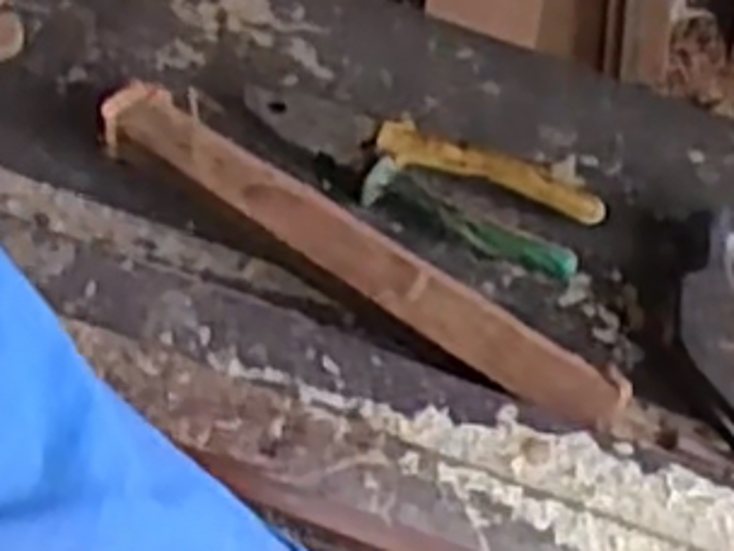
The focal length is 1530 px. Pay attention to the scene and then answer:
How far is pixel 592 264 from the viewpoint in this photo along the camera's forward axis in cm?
80.5

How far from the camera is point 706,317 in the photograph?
0.76 meters

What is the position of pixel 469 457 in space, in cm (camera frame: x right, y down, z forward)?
(4.6, 8.2, 68.8)

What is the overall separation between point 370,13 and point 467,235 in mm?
172

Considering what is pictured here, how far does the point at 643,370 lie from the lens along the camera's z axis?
776mm

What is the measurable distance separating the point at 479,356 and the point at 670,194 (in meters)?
0.16

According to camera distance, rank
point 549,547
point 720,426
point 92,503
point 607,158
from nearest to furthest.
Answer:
point 92,503 → point 549,547 → point 720,426 → point 607,158

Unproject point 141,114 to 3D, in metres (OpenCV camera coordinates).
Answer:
(-0.117, -0.083, 0.795)

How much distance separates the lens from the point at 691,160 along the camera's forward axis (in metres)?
0.85

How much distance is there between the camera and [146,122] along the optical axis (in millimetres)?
795

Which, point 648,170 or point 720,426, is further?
point 648,170

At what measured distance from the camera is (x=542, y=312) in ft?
2.61

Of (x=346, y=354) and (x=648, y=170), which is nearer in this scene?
(x=346, y=354)

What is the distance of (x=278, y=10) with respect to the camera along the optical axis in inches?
35.38

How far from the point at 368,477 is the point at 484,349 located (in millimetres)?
105

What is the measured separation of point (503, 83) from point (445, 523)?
30.0 cm

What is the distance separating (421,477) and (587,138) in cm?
25.9

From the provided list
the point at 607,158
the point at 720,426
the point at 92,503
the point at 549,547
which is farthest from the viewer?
the point at 607,158

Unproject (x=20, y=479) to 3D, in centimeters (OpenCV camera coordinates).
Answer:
(-6.3, 3.7, 28.1)

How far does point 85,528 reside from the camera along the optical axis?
0.924 feet

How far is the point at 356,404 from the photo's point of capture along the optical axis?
69.9 cm

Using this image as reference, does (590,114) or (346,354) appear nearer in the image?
(346,354)

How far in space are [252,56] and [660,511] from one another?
0.36 m
